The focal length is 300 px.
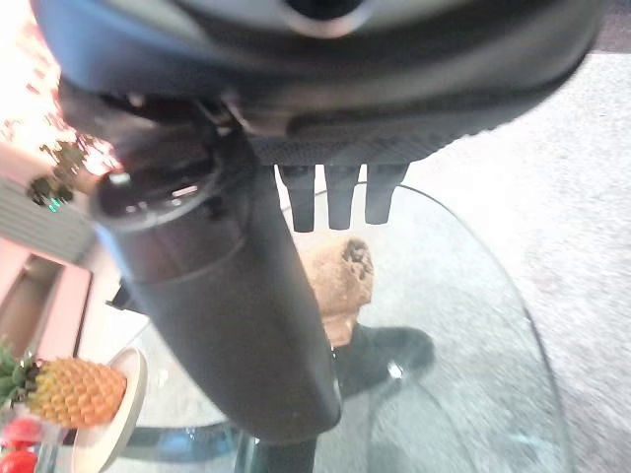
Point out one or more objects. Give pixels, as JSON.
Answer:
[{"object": "cloth", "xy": [340, 281]}]

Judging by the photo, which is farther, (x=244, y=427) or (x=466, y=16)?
(x=244, y=427)

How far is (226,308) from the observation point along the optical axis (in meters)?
0.06

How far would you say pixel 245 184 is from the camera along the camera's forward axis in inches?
2.25

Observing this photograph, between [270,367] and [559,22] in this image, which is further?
[270,367]

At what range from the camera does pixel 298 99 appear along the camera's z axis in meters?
0.05

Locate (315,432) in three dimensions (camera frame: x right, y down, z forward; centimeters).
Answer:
(0.0, 6.4, 10.3)

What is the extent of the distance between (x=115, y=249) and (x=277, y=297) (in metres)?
0.03

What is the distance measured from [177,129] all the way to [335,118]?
0.03 metres

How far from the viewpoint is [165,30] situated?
3.8cm

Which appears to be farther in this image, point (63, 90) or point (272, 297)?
point (272, 297)

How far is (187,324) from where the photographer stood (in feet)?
0.21

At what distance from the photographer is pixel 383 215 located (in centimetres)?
13.1

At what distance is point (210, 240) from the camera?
5.6 cm

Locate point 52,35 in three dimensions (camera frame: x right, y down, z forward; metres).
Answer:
(-0.036, -0.029, 0.040)

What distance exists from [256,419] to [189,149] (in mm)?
75

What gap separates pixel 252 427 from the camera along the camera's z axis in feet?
0.29

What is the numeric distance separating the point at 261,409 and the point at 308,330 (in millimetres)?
26
